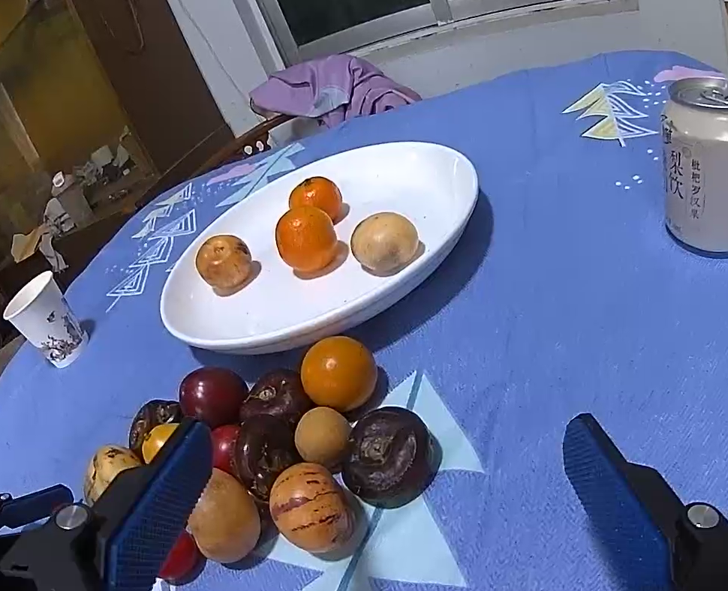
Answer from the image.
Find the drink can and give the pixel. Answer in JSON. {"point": [714, 164]}
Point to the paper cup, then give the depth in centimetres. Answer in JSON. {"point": [46, 318], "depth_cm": 38}
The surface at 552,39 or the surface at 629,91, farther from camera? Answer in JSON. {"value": "surface at 552,39"}
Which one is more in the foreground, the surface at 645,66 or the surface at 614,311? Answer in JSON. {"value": "surface at 614,311"}
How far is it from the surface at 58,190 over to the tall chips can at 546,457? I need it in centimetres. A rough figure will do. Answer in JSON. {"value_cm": null}
